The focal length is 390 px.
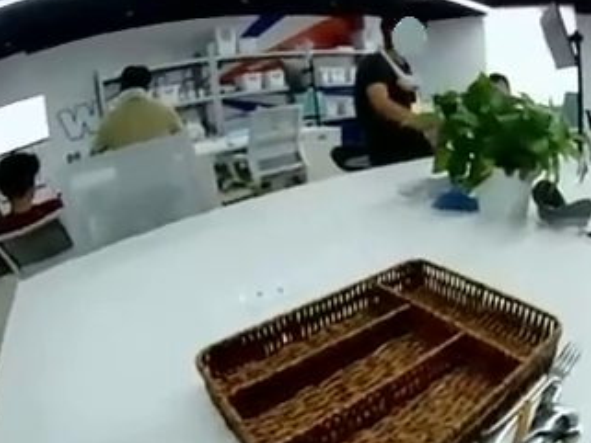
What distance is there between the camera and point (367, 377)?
388 mm

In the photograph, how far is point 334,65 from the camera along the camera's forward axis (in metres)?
4.961

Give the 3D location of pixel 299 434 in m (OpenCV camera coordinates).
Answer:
(0.001, 0.179, 0.293)

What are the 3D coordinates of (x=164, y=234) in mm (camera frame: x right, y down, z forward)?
(-356, 26, 1021)

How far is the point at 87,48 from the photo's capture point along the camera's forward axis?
3699mm

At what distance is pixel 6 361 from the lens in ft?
1.576

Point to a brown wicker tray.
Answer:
(358, 394)

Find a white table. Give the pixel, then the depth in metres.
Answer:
(137, 394), 0.408 metres

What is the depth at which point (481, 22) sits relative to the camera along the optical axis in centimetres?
457.6

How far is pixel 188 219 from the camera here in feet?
3.704

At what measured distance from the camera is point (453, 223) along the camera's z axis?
82.5 centimetres

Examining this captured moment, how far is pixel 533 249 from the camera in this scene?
660 millimetres

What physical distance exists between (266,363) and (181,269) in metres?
0.395

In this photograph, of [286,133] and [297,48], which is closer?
[286,133]

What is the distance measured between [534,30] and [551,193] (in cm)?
475.2

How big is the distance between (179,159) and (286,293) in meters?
0.748

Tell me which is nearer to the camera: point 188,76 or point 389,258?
point 389,258

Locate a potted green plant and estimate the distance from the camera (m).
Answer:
[496,136], 0.721 m

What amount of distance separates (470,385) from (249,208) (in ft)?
2.819

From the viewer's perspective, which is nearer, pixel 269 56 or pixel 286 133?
pixel 286 133
